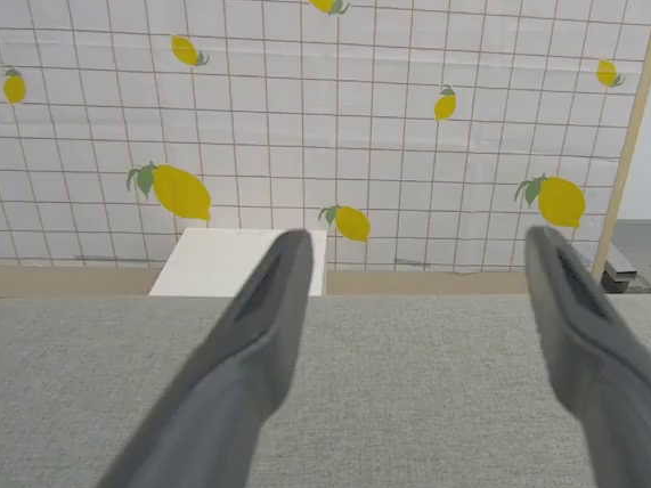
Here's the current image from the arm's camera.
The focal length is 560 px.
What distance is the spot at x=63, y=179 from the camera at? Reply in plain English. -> Roughly 87.6 cm from the viewpoint.
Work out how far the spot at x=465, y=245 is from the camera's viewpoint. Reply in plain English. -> The spot at x=465, y=245 sits about 91.6 cm away.
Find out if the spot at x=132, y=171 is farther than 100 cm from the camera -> No
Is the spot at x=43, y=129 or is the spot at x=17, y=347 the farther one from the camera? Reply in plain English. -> I think the spot at x=43, y=129.
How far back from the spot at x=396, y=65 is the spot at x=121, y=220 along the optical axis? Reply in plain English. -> 14.3 cm behind.
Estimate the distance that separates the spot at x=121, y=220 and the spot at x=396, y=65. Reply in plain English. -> Looks like 48.9 cm.
